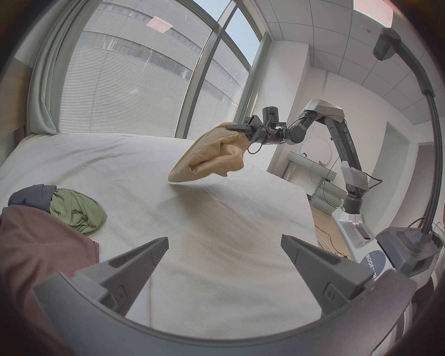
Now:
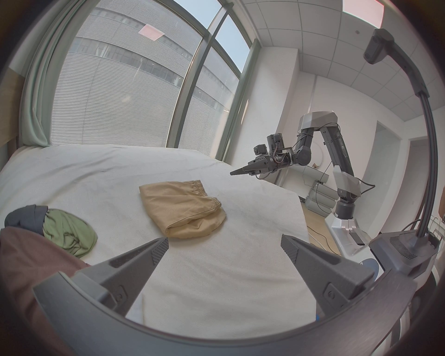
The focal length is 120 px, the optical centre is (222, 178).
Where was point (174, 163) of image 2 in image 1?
[183, 153]
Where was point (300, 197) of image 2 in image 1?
[307, 194]
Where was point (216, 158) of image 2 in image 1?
hidden
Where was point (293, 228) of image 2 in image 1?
[300, 220]
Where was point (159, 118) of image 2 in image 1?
[168, 109]
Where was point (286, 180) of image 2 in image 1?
[293, 176]
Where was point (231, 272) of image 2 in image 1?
[240, 255]
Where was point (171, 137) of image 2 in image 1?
[180, 128]
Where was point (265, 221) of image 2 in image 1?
[273, 210]
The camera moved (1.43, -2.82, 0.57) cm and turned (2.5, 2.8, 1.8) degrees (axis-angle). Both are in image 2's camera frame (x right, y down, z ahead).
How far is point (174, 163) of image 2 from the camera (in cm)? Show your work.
Same point in image 1: (183, 153)
Lens distortion: small
Corrected for the turn = (183, 153) rotated by (-2.5, -2.8, -1.8) degrees = (176, 159)
Shift in y = 159 - 163 = -4 px, too small to triangulate
Depth ≈ 81.4 cm
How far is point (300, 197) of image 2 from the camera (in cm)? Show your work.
Same point in image 1: (307, 194)
Lens distortion: too large to triangulate
Depth ≈ 239.9 cm
